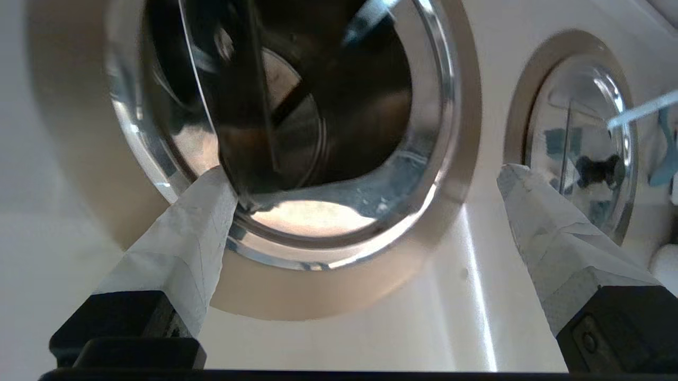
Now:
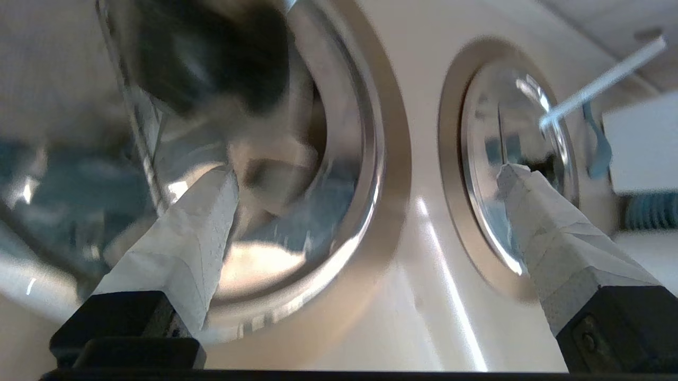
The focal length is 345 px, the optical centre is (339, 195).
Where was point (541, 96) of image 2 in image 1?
[617, 96]
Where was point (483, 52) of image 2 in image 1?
[566, 45]
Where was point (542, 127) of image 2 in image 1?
[611, 127]
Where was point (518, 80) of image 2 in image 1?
[596, 77]
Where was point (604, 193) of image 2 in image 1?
[661, 202]
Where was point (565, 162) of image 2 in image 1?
[627, 166]
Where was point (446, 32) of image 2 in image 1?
[534, 21]
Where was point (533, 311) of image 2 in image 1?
hidden
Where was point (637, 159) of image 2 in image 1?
out of view
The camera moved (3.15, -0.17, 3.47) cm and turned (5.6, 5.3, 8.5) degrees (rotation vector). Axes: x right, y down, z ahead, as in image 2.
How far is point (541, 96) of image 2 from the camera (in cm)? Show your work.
Match in image 1: (617, 96)
Lens distortion: small
With the camera's turn undone = (617, 96) rotated by (-5.6, -5.3, -8.5) degrees = (548, 103)
Parallax in x = 548 - 541 = 7 px, too small to triangulate
Depth by eye ≈ 45.1 cm
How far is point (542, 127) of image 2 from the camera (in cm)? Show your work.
Match in image 1: (611, 127)
Lens distortion: small
With the camera's turn undone = (611, 127) rotated by (-5.6, -5.3, -8.5) degrees = (549, 131)
Parallax in x = 549 - 542 = 7 px, too small to triangulate
Depth by eye ≈ 44.3 cm
